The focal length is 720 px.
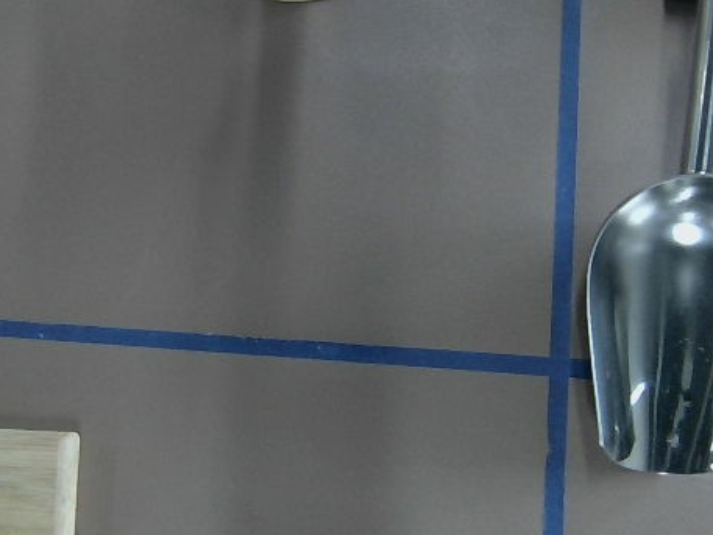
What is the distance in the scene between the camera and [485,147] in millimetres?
402

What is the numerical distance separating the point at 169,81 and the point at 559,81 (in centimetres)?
22.1

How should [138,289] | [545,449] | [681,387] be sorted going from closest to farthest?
[681,387]
[545,449]
[138,289]

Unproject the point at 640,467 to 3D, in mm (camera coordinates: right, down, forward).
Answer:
(140, 99, 365)

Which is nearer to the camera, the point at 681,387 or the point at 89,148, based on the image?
the point at 681,387

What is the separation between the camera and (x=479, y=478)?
38.2cm

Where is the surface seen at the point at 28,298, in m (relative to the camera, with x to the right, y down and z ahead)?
(-0.191, 0.018, 0.410)

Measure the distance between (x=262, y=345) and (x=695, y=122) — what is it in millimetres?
243

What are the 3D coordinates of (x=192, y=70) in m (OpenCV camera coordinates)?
(-0.096, -0.116, 0.419)

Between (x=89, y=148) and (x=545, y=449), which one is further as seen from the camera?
(x=89, y=148)

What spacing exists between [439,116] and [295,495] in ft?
0.730

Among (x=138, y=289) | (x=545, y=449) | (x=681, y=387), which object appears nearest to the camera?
(x=681, y=387)

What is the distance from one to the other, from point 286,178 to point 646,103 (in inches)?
7.84

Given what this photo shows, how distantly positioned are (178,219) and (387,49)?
0.504 ft

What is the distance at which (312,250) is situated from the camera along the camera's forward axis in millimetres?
402

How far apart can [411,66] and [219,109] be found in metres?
0.113

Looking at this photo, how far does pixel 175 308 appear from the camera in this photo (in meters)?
0.403

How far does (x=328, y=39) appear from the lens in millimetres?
416

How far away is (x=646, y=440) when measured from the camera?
0.362 metres

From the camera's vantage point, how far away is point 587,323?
1.194 ft

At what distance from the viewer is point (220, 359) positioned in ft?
1.307

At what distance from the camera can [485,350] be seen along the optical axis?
1.278 ft
